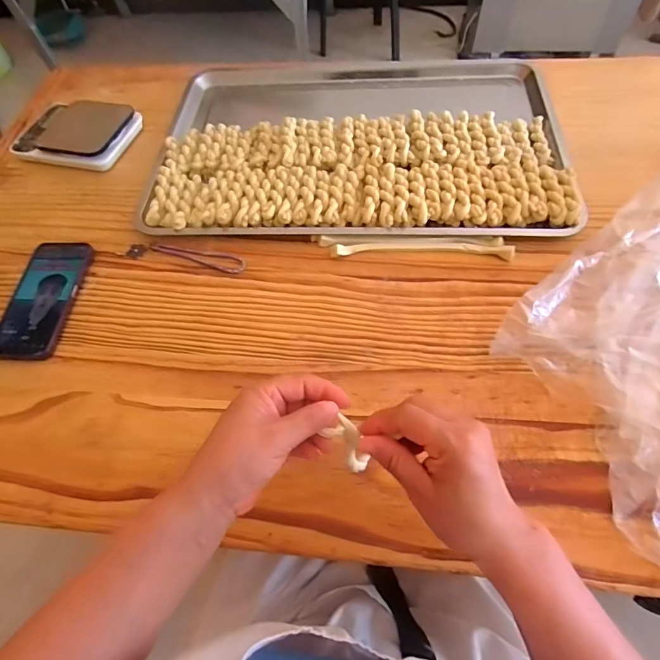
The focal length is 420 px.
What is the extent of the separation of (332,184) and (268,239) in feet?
0.357

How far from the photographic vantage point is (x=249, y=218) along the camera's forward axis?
52.4 centimetres

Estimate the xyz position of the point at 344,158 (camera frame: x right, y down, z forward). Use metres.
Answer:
(0.020, -0.230, 0.567)

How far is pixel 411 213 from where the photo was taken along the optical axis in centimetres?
51.7

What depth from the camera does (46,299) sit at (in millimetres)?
499

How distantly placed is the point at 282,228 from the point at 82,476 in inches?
13.68

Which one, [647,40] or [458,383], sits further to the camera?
[647,40]

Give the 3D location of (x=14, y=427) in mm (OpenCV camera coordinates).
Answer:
(-326, 101, 437)

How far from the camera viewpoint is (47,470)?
1.339 ft

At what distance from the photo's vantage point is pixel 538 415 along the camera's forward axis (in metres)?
0.408

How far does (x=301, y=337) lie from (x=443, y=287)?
0.569 ft

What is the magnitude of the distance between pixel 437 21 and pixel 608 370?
1.771m

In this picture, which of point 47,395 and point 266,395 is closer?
point 266,395

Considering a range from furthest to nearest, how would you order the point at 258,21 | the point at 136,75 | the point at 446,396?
the point at 258,21
the point at 136,75
the point at 446,396

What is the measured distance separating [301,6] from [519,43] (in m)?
0.723

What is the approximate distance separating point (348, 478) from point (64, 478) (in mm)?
270

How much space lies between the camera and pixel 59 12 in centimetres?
189.3

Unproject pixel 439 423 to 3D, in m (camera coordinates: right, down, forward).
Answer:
(0.069, 0.059, 0.267)

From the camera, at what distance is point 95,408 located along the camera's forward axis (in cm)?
43.9

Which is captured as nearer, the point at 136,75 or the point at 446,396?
the point at 446,396

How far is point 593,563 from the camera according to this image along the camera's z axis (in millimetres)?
346

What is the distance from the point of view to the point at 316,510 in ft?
1.258

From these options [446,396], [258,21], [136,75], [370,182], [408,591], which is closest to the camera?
[446,396]
